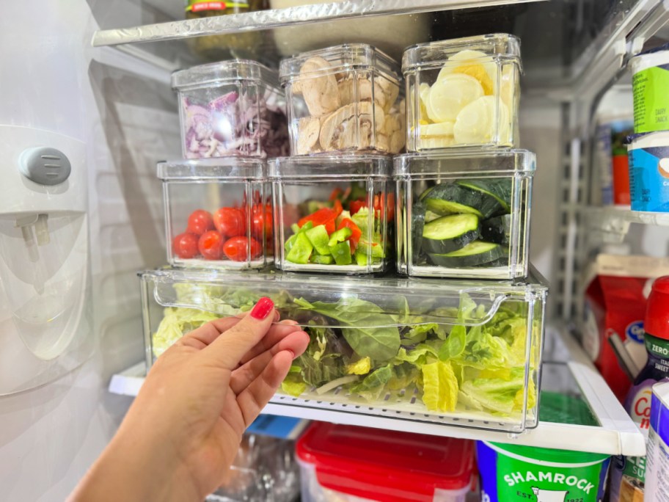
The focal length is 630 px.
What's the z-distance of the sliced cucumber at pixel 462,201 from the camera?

About 49.6 centimeters.

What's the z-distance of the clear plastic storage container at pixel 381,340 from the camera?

About 50.3 centimeters.

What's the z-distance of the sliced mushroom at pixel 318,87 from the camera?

About 52.1 centimeters.

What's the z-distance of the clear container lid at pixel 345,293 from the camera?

About 50.8 centimeters.

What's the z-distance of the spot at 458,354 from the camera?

About 48.8 centimeters.

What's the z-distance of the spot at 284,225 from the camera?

About 55.6 centimeters.

